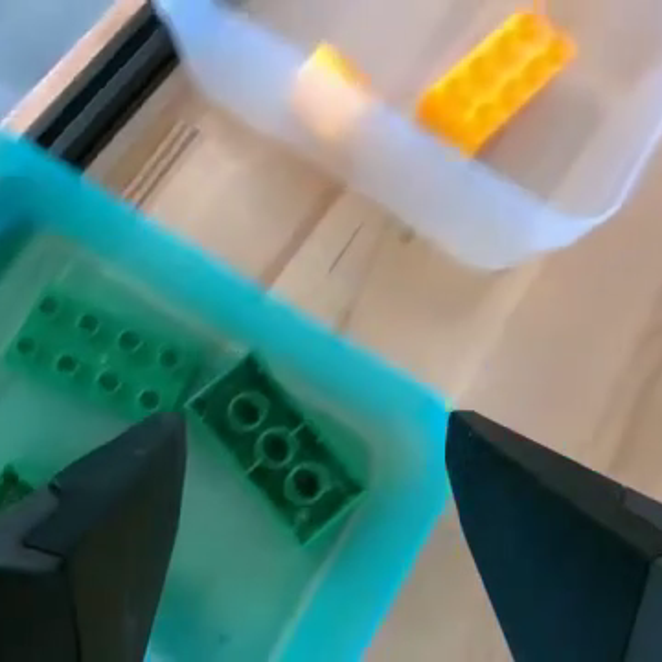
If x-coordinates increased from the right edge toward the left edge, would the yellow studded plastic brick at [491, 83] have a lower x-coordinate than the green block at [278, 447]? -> yes
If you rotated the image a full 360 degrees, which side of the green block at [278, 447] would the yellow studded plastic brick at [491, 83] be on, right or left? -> right
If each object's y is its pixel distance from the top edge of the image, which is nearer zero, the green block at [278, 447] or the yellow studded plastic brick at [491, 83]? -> the yellow studded plastic brick
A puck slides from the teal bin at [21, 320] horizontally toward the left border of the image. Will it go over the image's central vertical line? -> no
